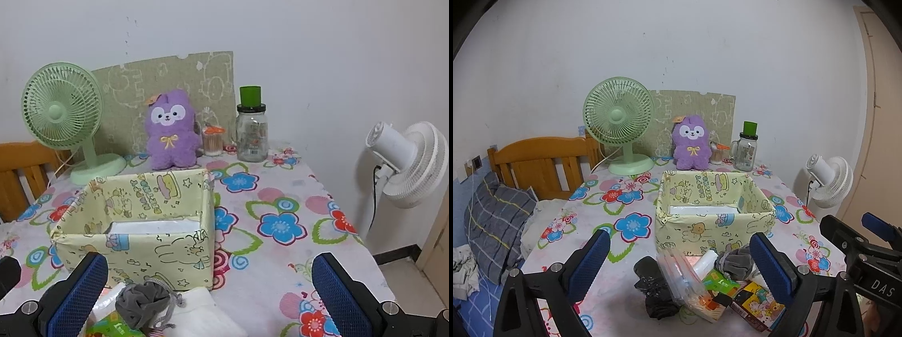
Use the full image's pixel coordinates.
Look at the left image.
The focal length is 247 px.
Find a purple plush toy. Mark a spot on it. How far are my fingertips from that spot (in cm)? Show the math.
Where the fingertips would meet: pixel (211, 252), depth ≈ 12.9 cm
Purple plush toy: pixel (171, 130), depth ≈ 60.3 cm
Forward = object depth - fingertip depth = 60.3 - 12.9 = 47.4 cm
Right of the fingertips ≈ -9.5 cm
Down from the fingertips ≈ -17.1 cm
Total distance = sqrt(forward^2 + right^2 + down^2) = sqrt(47.4^2 + (-9.5)^2 + (-17.1)^2) = 51.3 cm
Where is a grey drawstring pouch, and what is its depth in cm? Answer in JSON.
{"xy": [143, 302], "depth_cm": 21.7}
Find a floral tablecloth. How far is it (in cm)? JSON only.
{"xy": [291, 199], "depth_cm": 45.6}
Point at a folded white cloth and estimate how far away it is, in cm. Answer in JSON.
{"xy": [207, 325], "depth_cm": 22.0}
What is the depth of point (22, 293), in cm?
27.8
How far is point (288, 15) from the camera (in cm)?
55.7
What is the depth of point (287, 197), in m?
0.463
